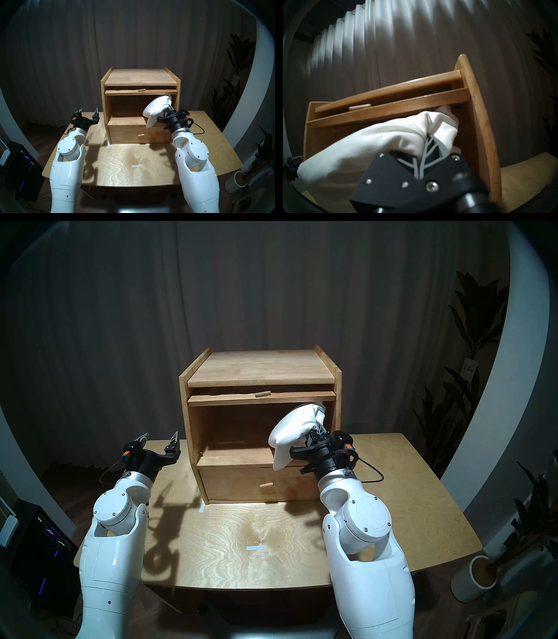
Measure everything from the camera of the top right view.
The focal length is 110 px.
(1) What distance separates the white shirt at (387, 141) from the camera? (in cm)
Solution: The depth is 9.2 cm.
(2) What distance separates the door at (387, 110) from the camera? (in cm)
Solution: The depth is 18.0 cm.
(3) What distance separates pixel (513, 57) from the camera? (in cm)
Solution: The depth is 79.4 cm.
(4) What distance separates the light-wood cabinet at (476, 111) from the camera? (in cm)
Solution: The depth is 14.3 cm.
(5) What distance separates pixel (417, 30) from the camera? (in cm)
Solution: The depth is 107.1 cm.
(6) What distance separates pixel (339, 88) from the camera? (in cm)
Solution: The depth is 126.5 cm.
